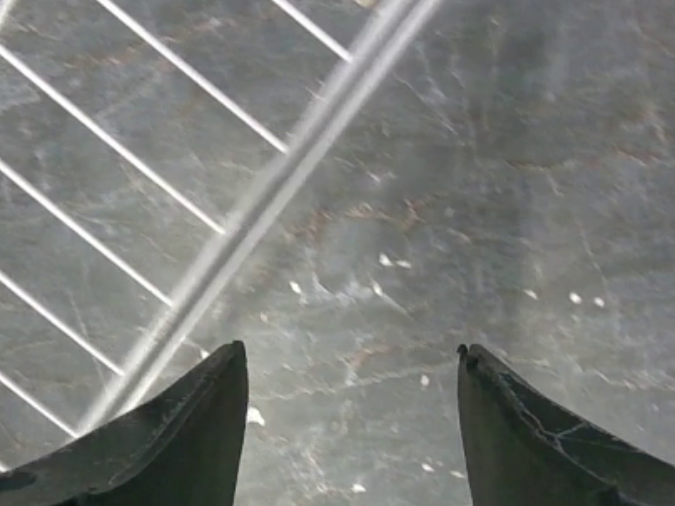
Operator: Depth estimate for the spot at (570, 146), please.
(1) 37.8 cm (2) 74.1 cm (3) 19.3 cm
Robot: 3
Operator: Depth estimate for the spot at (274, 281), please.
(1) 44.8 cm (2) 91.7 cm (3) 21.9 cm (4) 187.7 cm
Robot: 3
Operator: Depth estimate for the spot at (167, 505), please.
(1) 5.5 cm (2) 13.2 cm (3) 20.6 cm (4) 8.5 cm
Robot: 4
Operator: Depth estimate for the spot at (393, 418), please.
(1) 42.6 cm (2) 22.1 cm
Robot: 2
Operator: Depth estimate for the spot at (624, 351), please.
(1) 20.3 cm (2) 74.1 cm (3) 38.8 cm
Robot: 1
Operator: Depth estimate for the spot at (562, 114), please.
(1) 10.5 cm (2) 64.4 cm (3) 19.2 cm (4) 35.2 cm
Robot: 3
